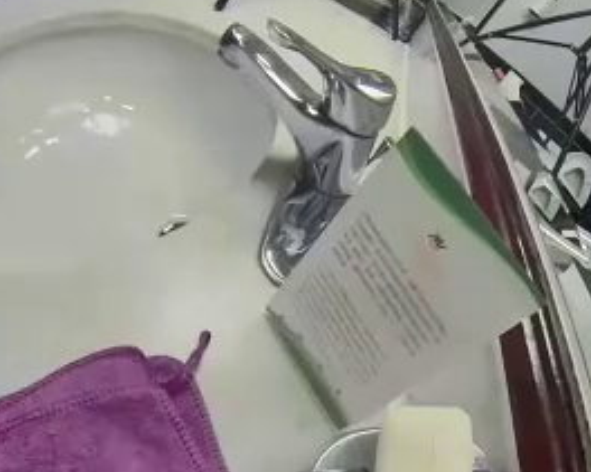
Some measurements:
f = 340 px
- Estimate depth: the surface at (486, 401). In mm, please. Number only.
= 120
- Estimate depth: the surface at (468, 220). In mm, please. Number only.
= 119
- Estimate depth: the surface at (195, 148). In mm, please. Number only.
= 313
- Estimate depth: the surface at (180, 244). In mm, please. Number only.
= 242
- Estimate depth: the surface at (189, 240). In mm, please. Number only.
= 247
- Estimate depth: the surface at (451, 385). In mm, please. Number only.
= 142
